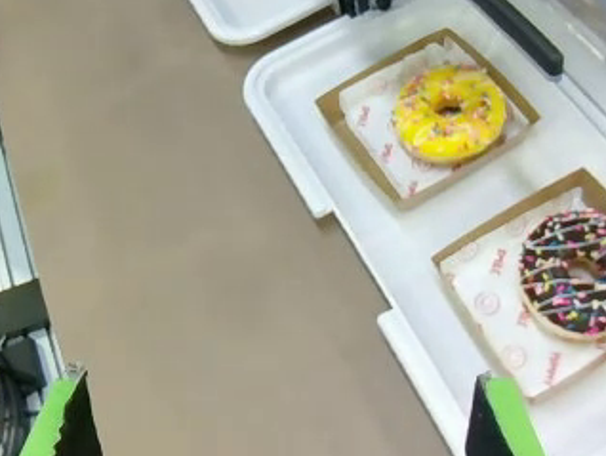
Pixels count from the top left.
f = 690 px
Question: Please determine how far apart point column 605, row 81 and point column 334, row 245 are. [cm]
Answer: Approx. 26.6 cm.

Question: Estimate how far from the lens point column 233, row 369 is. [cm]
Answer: Approx. 51.8 cm.

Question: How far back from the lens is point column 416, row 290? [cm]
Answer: Approx. 51.0 cm.

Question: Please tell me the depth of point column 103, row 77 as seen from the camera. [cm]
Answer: Approx. 70.2 cm.

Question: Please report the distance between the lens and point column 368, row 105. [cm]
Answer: Approx. 59.6 cm.

